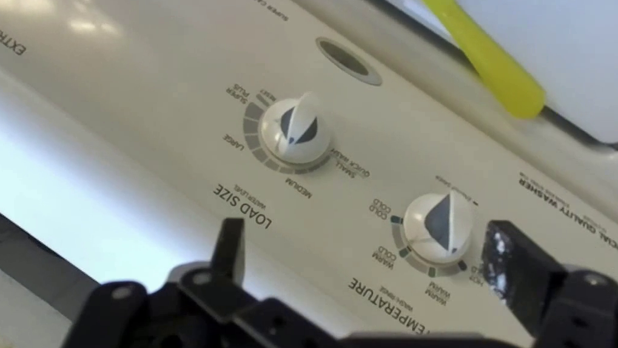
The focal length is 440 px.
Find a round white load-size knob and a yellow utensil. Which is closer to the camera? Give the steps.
Round white load-size knob: pixel (295, 130), depth: about 22.7 cm
Yellow utensil: pixel (518, 92), depth: about 28.5 cm
Comparison: 22.7 < 28.5
Closer: round white load-size knob
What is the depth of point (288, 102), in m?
0.25
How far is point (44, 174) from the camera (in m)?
0.22
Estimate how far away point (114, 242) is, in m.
0.23
